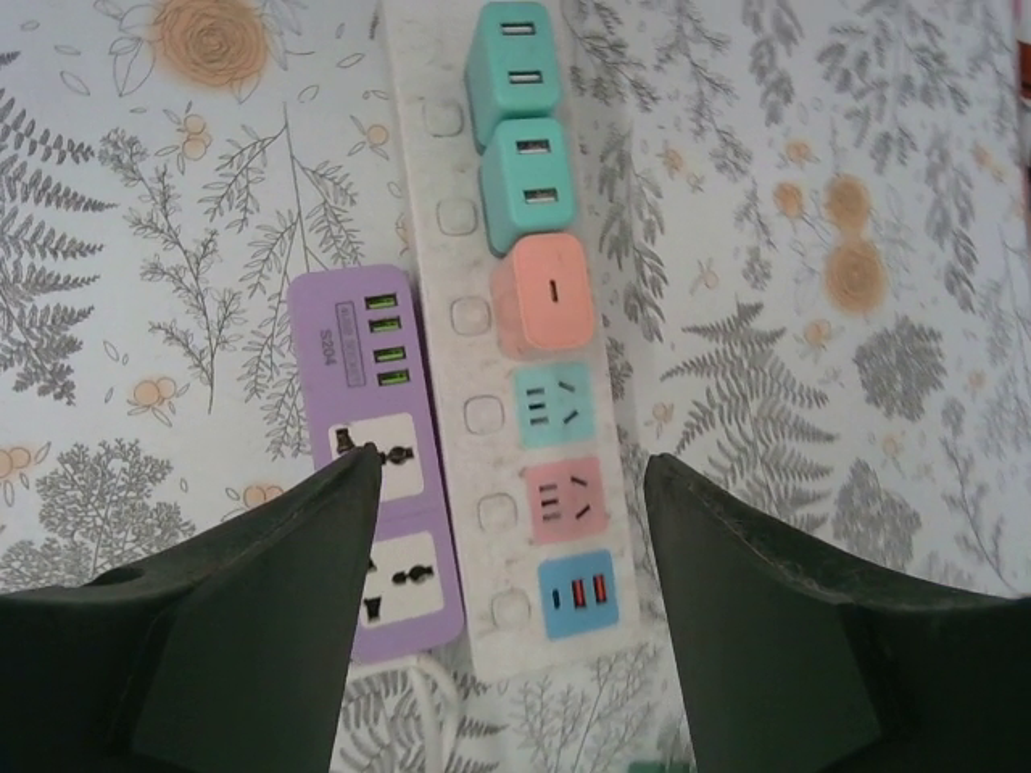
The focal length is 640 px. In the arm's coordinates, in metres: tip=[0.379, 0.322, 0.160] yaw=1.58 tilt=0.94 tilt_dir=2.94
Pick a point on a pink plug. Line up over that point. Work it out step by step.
Pink plug: pixel (543, 295)
Going straight down, the gripper lands at: (439, 442)
Gap right in the image ≈ 0.032 m
Gap up in the image ≈ 0.055 m
Image right, in the arm's axes = (cos(yaw), sin(yaw)) = (cos(1.58), sin(1.58)) = (-0.009, 1.000)
Image up, in the arm's axes = (-sin(yaw), cos(yaw)) = (-1.000, -0.009)
Move = gap right · image right + gap up · image up = 0.032 · (-0.009, 1.000) + 0.055 · (-1.000, -0.009) = (-0.055, 0.032) m
Target = tip + move = (0.379, 0.322) + (-0.055, 0.032) = (0.324, 0.354) m
Length of the move = √((-0.055)² + 0.032²) = 0.064 m
Lined up before the move (within 0.02 m)? 0.064 ≥ 0.02, so no
